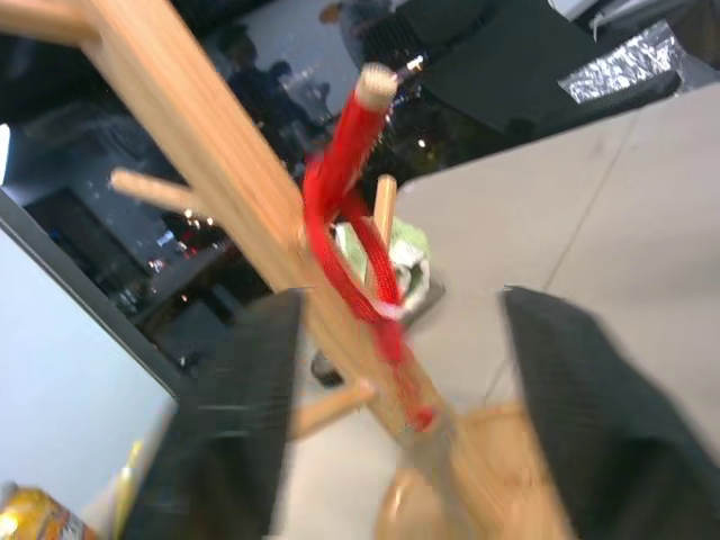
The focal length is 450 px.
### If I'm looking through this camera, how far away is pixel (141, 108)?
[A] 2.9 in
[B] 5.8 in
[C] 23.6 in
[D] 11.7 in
B

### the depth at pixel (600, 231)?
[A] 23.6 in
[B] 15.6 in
B

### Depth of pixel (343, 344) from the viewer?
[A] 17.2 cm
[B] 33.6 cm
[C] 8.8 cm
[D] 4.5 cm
A

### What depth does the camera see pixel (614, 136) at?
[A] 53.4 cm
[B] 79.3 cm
A

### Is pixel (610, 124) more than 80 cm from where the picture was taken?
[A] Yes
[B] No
B

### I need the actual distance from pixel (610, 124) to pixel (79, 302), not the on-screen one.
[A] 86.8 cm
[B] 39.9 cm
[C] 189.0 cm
A

